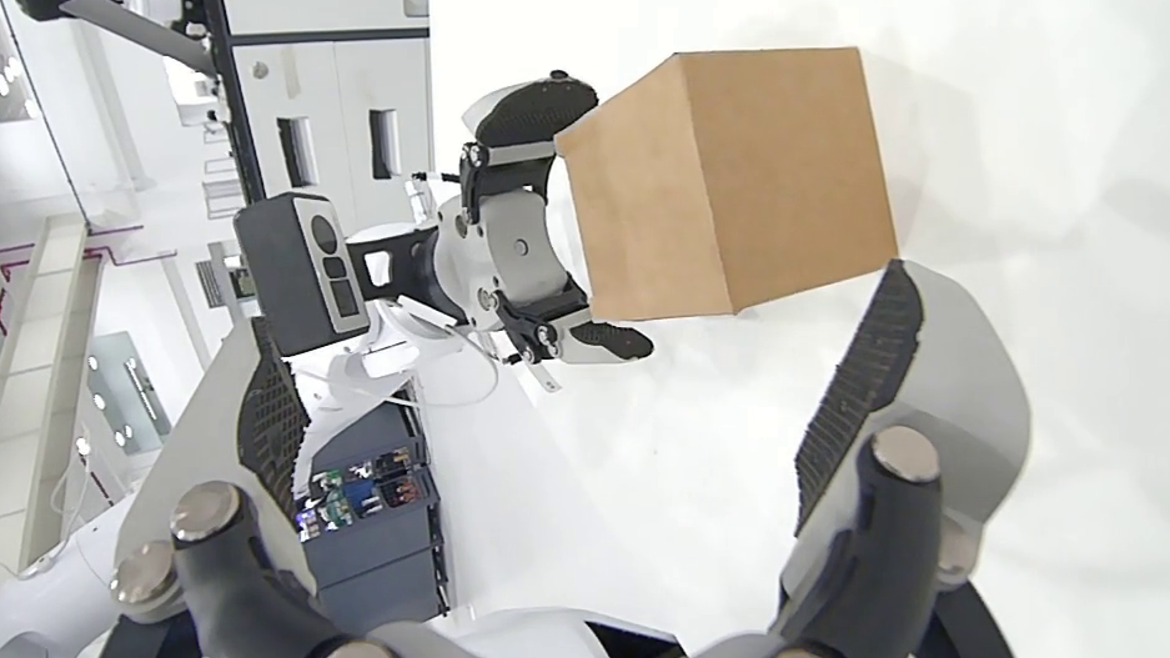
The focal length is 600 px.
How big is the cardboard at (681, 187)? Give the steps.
Actual size ≈ 11.4 cm
Endpoints: (576, 210), (877, 147)
Size in the image = √((877 − 576)² + (210 − 147)²) = 308 px
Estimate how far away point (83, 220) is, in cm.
571.3
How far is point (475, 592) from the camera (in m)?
4.568
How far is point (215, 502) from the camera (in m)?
0.075
